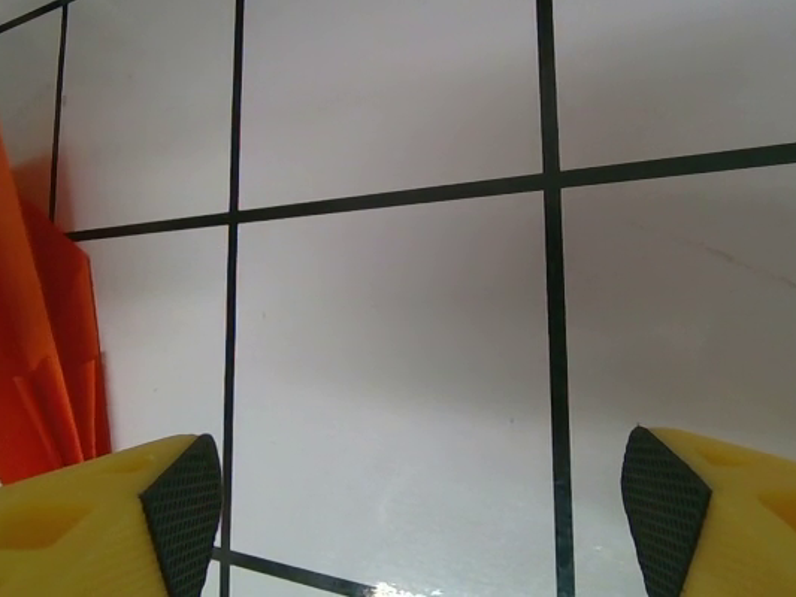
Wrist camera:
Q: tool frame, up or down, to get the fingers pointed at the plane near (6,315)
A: down
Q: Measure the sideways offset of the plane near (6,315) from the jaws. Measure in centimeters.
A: 15.5 centimeters to the left
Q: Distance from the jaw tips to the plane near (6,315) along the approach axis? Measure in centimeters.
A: 11.8 centimeters
